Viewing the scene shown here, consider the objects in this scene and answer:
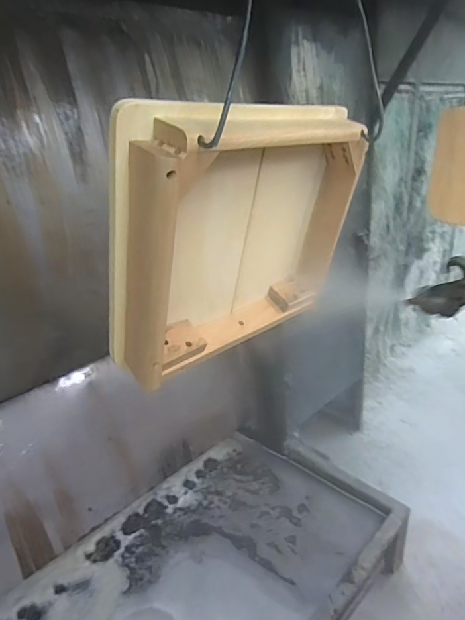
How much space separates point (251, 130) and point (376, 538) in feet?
6.150

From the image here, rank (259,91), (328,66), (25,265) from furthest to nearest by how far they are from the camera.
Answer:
1. (328,66)
2. (259,91)
3. (25,265)

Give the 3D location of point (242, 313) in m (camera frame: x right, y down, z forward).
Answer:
(0.017, 0.006, 0.721)

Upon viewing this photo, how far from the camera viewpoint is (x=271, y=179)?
2.040ft

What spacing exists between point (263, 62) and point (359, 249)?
1.169 meters

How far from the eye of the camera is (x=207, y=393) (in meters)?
2.262

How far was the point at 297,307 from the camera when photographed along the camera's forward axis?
78.2 cm

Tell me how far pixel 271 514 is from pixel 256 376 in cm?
72.9

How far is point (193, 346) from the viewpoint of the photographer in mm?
616

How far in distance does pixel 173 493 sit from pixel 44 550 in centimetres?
70.3

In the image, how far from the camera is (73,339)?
1.544m

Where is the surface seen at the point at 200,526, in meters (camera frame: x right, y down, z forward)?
(-0.156, 1.053, 2.028)

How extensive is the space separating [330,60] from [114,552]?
98.23 inches

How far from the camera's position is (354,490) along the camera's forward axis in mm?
2103

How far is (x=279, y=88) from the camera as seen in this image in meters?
1.755

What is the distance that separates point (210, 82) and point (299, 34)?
1.703ft

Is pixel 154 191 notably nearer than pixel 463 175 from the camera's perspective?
Yes

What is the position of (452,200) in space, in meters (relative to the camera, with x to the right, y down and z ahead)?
(0.800, -0.399, 1.522)

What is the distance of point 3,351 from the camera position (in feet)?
4.545

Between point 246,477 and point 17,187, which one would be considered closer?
point 17,187

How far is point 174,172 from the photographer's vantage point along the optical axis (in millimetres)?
422

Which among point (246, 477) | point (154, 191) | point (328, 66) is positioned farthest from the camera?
point (246, 477)

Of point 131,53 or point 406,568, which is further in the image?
point 406,568
